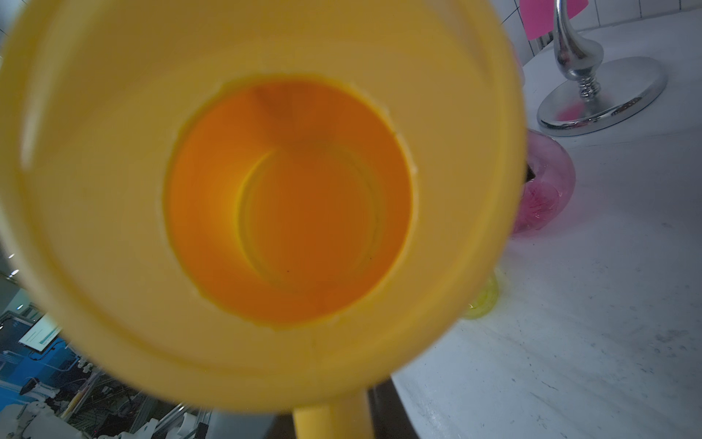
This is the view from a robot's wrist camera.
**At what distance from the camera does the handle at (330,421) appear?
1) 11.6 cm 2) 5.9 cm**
2

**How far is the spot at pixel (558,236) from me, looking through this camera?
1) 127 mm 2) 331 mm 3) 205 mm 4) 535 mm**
2

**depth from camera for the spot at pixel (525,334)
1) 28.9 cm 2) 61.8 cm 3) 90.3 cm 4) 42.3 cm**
1

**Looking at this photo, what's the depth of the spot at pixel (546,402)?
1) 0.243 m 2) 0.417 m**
1

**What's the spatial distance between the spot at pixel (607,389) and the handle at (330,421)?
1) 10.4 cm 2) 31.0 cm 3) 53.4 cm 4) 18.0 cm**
2

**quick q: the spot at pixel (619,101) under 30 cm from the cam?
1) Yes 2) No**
2

